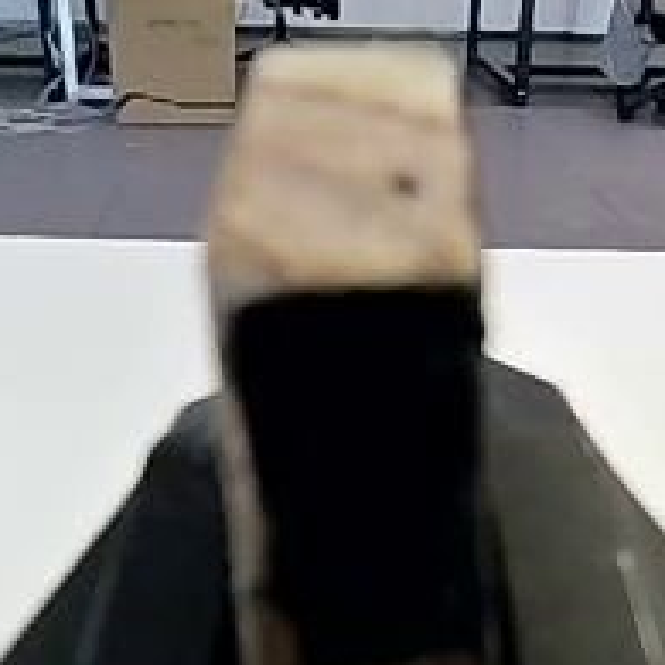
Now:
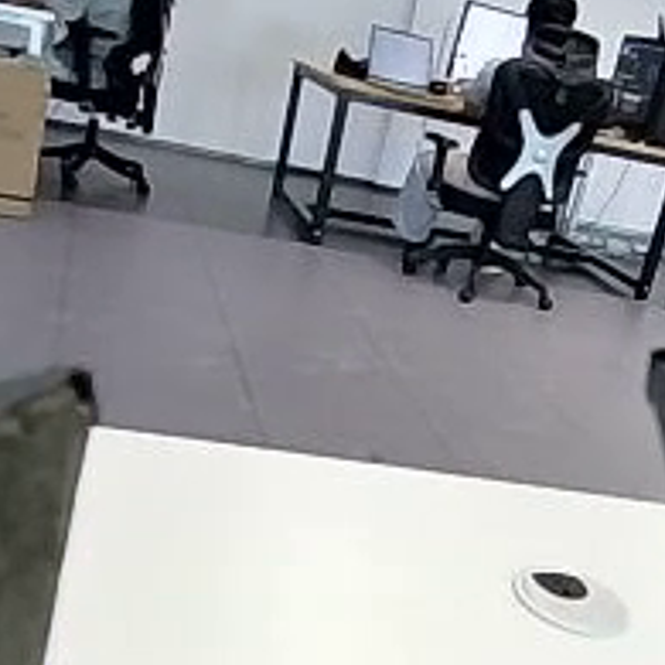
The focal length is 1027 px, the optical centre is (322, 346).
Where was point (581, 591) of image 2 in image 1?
out of view
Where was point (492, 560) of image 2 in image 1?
out of view
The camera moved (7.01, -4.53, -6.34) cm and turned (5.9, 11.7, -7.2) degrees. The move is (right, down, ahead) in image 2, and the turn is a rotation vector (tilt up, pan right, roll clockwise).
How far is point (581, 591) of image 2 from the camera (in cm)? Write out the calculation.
Match in image 1: out of view, so can't triangulate
Estimated depth ~ 56.6 cm
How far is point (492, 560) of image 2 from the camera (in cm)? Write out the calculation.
Match in image 1: out of view, so can't triangulate
Estimated depth ~ 57.7 cm
